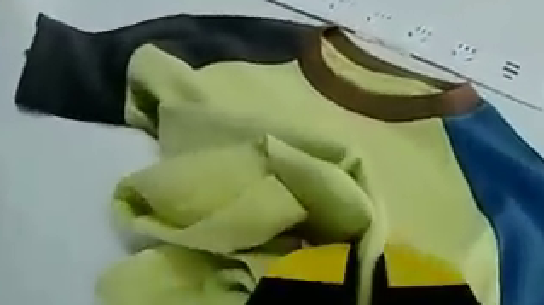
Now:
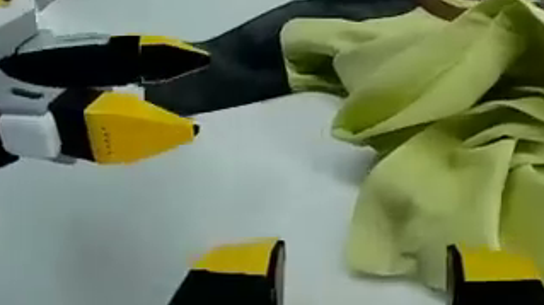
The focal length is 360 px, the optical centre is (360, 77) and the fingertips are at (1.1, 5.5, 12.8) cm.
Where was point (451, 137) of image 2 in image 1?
[208, 264]
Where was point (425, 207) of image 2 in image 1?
out of view
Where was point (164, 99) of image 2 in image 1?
[32, 87]
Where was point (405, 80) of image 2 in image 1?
[183, 191]
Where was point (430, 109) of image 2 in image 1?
[186, 238]
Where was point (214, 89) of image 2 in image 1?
[70, 92]
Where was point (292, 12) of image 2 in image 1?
[168, 29]
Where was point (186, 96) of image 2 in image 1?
[49, 90]
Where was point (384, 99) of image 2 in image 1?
[157, 200]
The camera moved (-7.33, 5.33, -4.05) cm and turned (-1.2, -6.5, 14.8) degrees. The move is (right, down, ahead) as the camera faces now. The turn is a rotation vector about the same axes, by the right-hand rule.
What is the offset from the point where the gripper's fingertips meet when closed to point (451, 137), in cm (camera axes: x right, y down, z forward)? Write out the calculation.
Same point in image 1: (208, 264)
Lens distortion: too large to triangulate
Estimated depth ≈ 17.0 cm
Right of the camera = (x - centre x) × depth / focal length = (451 - 360) × 17.0 / 360 = 4.3 cm
Down from the camera = (y - centre y) × depth / focal length = (137 - 77) × 17.0 / 360 = 2.8 cm
From the fingertips = (right, down, depth) - fingertips = (4.3, 2.8, 17.0) - (1.1, 5.5, 12.8) = (3.2, -2.7, 4.2) cm
Between the fingers? no
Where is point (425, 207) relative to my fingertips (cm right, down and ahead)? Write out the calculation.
Same point in image 1: out of view, so can't triangulate
Estimated depth ≈ 14.3 cm
Right of the camera ≈ 2.7 cm
Down from the camera ≈ 5.4 cm
From the fingertips = (right, down, depth) - fingertips = (2.7, 5.4, 14.3) - (1.1, 5.5, 12.8) = (1.6, -0.1, 1.5) cm
Between the fingers? no
